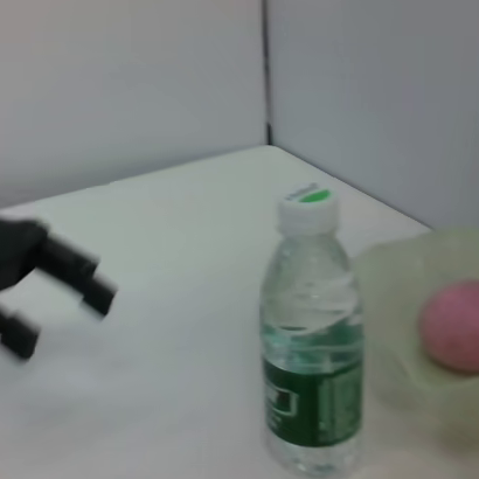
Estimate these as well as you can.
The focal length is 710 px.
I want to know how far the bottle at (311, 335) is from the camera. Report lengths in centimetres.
38.3cm
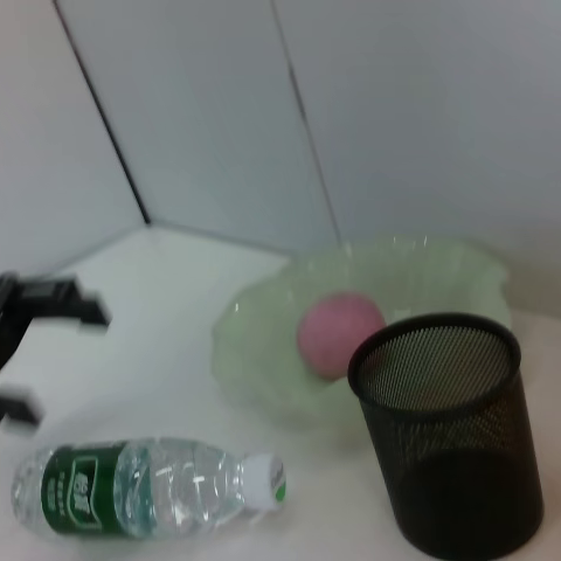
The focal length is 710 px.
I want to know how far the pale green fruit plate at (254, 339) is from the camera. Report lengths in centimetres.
57.3cm
